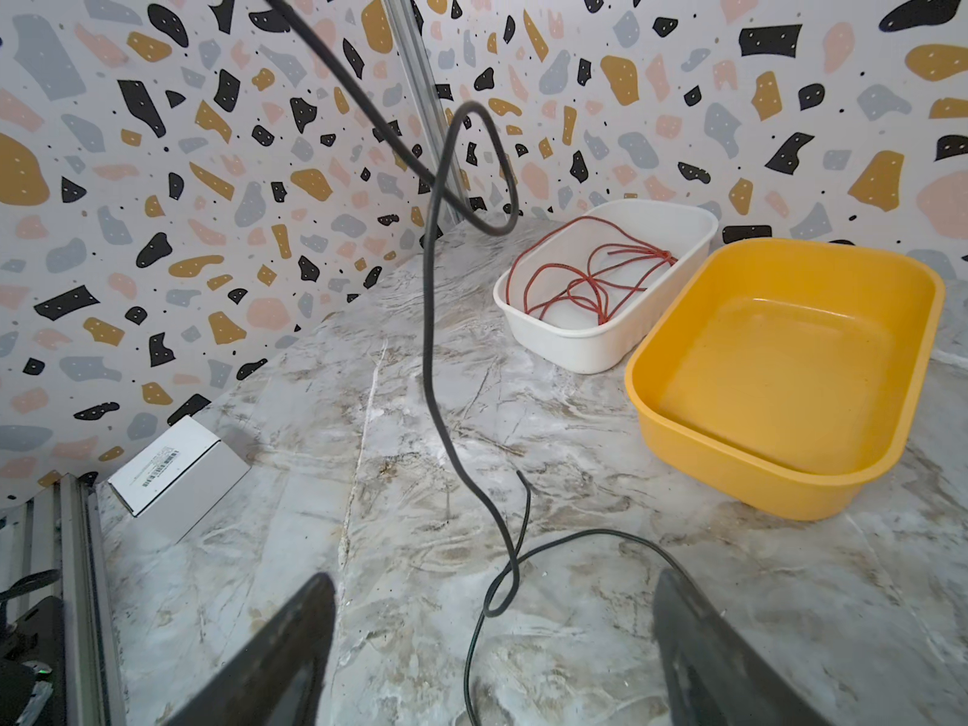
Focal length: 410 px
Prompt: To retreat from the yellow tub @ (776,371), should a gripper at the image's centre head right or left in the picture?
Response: left

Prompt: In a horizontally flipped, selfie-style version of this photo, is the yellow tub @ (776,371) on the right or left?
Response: left

